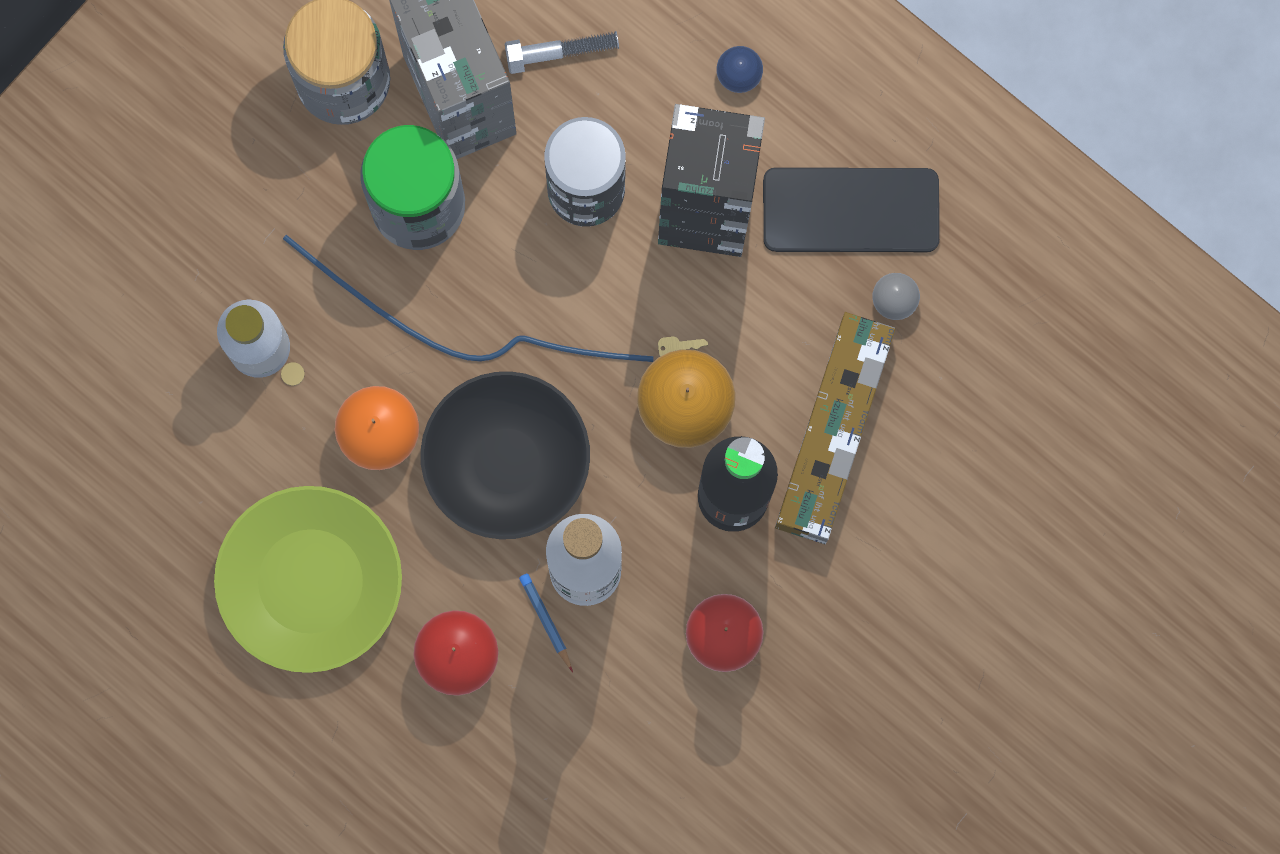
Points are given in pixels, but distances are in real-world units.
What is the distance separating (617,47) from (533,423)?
33.2cm

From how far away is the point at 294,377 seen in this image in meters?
2.564

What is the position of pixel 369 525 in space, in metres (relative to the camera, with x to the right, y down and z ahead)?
(-0.225, 0.082, 2.528)

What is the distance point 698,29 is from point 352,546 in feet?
1.750

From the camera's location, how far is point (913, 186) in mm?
2587

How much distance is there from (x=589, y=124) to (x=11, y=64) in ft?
1.720

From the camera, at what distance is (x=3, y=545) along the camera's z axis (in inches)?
100.07

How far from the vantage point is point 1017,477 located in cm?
255.8

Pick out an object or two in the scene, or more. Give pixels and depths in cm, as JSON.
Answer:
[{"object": "box", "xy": [835, 428], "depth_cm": 252.5}, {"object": "key", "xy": [677, 345], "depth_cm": 256.9}]

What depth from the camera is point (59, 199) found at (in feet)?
8.489

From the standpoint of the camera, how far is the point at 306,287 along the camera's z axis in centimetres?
257.8

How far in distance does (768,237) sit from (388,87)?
0.348 m

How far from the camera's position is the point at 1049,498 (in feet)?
8.384

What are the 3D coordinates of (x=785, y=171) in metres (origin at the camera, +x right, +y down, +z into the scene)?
(0.124, -0.217, 2.588)

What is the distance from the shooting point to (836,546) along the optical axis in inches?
100.30
